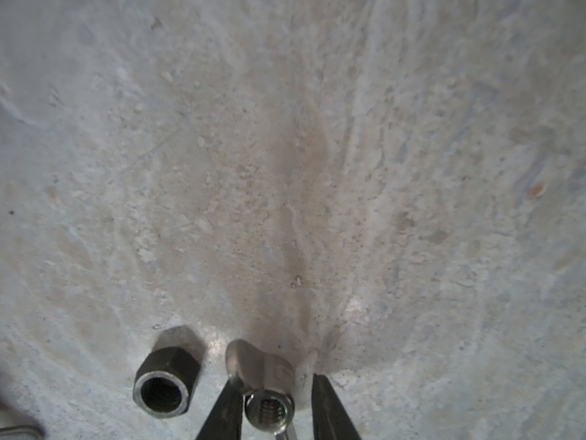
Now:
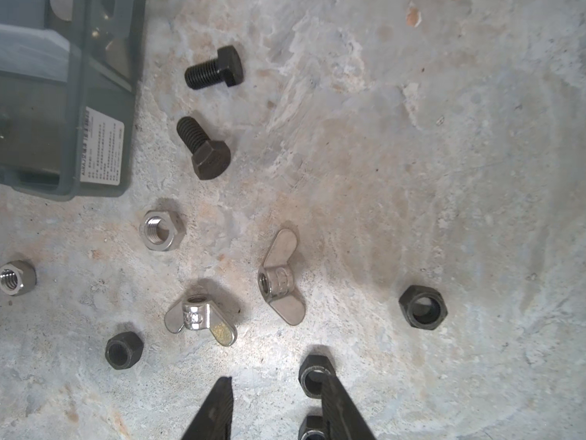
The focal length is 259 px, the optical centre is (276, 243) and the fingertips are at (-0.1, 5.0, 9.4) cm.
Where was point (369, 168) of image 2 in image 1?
[0, 214]
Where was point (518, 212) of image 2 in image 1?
[237, 199]
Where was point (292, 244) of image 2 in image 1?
out of view
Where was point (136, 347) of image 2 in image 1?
out of view
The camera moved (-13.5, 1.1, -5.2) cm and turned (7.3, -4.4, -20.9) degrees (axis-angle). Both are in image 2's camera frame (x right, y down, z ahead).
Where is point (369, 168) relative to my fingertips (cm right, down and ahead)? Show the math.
Match in image 1: (0, 214)
Lens distortion: small
Without the rotation = (0, 214) rotated by (-7.3, 4.4, 20.9) degrees = (65, 164)
Parallax in x = 65 − 369 = -304 px
Pixels from centre = 65 − 276 = -211 px
Depth = (focal length × move right − pixels from centre × move ahead) ÷ parallax = (259 × (-13.5) − (-211) × (-5.2)) ÷ (-304) = (-3496.5 − 1097.2) ÷ (-304) = -4593.7 ÷ (-304) = 15.1 cm
Right of the camera ≈ 5.4 cm
Down from the camera ≈ -4.1 cm
Offset = (right, down, depth) − fingertips = (5.4, -4.1, 15.1) − (-0.1, 5.0, 9.4) = (5.5, -9.1, 5.7) cm
Would closing now pinch that exact spot? no
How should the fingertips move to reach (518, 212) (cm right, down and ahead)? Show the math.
Match in image 1: (237, 199)
Lens distortion: small
Without the rotation = (237, 199) rotated by (-7.3, 4.4, 20.9) degrees = (269, 225)
Parallax in x = 269 − 518 = -249 px
Pixels from centre = 269 − 276 = -7 px
Depth = (focal length × move right − pixels from centre × move ahead) ÷ parallax = (259 × (-13.5) − (-7) × (-5.2)) ÷ (-249) = (-3496.5 − 36.4) ÷ (-249) = -3532.9 ÷ (-249) = 14.2 cm
Right of the camera ≈ 13.4 cm
Down from the camera ≈ -1.6 cm
Offset = (right, down, depth) − fingertips = (13.4, -1.6, 14.2) − (-0.1, 5.0, 9.4) = (13.5, -6.6, 4.8) cm
Would closing now pinch that exact spot? no
